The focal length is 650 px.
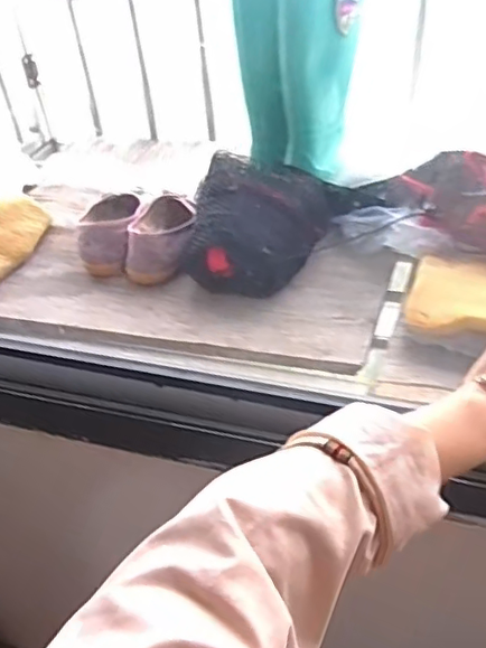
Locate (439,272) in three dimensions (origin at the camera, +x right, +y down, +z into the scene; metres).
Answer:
(0.219, -0.050, 0.734)

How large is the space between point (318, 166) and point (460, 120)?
26.6 centimetres

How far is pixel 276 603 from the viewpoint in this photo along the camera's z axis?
10.35 inches

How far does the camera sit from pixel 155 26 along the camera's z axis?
1.131 meters

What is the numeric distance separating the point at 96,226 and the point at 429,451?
1.981ft

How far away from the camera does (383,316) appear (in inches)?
30.76

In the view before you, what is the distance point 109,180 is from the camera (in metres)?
1.302

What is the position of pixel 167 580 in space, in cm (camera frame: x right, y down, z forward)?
(-3.2, 11.2, 26.6)

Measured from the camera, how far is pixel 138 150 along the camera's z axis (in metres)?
1.209

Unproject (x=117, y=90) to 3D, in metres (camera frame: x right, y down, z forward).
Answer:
(-0.217, -0.393, 1.224)

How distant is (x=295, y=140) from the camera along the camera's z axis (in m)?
0.904

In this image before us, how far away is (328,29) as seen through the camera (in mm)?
823

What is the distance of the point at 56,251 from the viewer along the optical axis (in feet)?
3.108

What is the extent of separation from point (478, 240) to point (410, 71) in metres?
0.407

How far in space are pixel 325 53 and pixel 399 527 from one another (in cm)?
65.8

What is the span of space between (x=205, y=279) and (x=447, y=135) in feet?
1.653

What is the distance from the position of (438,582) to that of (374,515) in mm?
941

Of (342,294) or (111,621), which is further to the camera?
(342,294)

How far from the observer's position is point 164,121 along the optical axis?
1.229 meters
